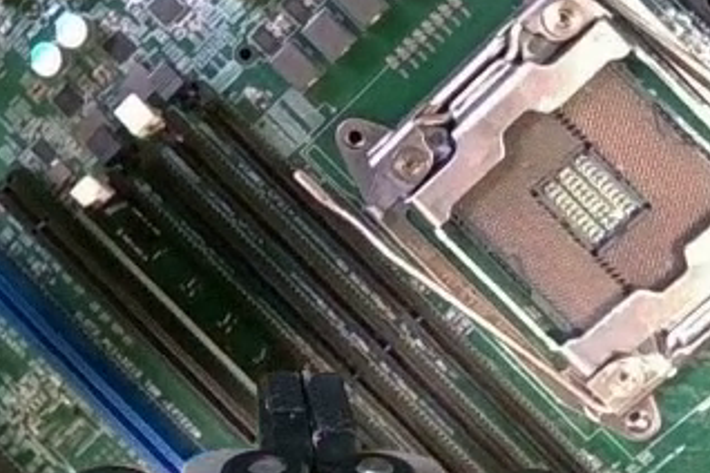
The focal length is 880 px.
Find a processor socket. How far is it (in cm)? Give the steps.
Position in the image: (595, 197)
Edges: (485, 330), (709, 63)
Apparent span = sqrt((709 - 485)^2 + (330 - 63)^2) = 349 px
Real span: about 7.7 cm
Depth = focal length * real span / apparent span = 880 * 7.7 / 349 = 19.4 cm
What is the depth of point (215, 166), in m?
0.21
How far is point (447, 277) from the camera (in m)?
0.21
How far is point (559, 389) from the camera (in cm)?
20.6
